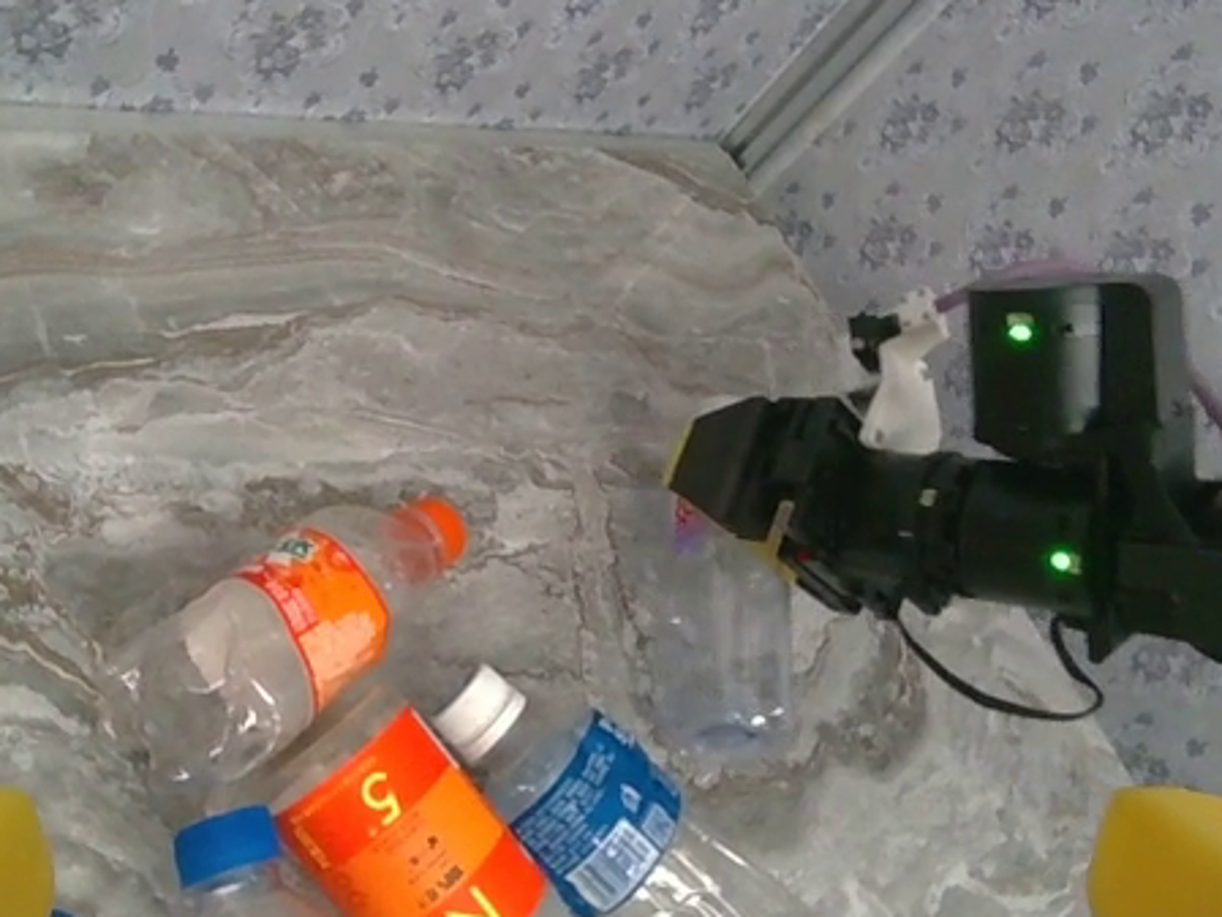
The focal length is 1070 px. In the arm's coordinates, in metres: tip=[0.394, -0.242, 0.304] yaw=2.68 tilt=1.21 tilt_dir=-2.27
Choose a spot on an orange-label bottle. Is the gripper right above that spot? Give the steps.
Orange-label bottle: at (409, 861)
Going straight down, the gripper lands: below the picture
Error right in the picture: about 0.084 m
Error up in the picture: about 0.079 m
Picture right, in the arm's axes = (cos(yaw), sin(yaw)) = (cos(2.68), sin(2.68)) = (-0.895, 0.445)
Picture up, in the arm's axes = (-sin(yaw), cos(yaw)) = (-0.445, -0.895)
Move = error right * picture right + error up * picture up = 0.084 * (-0.895, 0.445) + 0.079 * (-0.445, -0.895) = (-0.110, -0.033) m
New position = tip + move = (0.394, -0.242) + (-0.110, -0.033) = (0.284, -0.275) m
Distance to move = sqrt((-0.110)^2 + (-0.033)^2) = 0.115 m
Lined up (within 0.02 m)? 0.115 >= 0.02, so no
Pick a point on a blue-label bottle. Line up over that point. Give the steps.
Blue-label bottle: at (594, 806)
Going straight down, the gripper lands: below the picture
Error right in the picture: about 0.149 m
Error up in the picture: about 0.107 m
Picture right, in the arm's axes = (cos(yaw), sin(yaw)) = (cos(2.68), sin(2.68)) = (-0.895, 0.445)
Picture up, in the arm's axes = (-sin(yaw), cos(yaw)) = (-0.445, -0.895)
Move = error right * picture right + error up * picture up = 0.149 * (-0.895, 0.445) + 0.107 * (-0.445, -0.895) = (-0.181, -0.029) m
New position = tip + move = (0.394, -0.242) + (-0.181, -0.029) = (0.213, -0.271) m
Distance to move = sqrt((-0.181)^2 + (-0.029)^2) = 0.183 m
Lined up before moving (within 0.02 m)? 0.183 >= 0.02, so no
